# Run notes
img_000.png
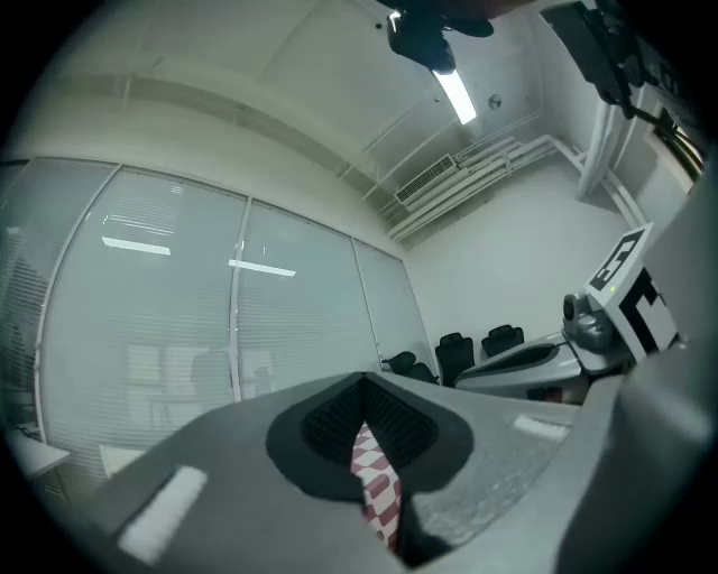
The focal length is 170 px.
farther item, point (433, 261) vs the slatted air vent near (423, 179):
point (433, 261)
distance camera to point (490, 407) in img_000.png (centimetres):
5
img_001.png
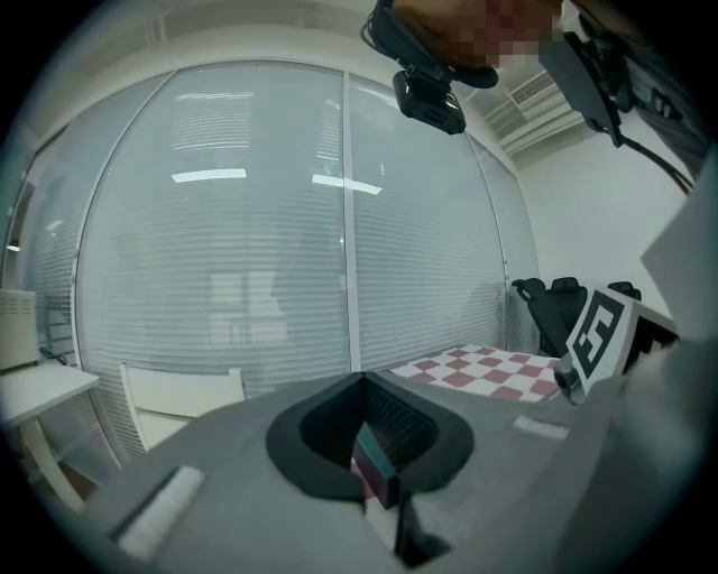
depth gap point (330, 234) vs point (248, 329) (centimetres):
10
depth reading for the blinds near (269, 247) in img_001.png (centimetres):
43
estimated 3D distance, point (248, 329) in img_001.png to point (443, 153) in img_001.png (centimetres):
125
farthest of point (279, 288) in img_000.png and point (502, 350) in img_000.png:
point (502, 350) in img_000.png
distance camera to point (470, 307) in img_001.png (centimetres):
75
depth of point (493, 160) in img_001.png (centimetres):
108
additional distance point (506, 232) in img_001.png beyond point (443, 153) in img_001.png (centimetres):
21
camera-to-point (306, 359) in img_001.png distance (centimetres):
45
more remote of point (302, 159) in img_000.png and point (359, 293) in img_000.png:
point (302, 159) in img_000.png
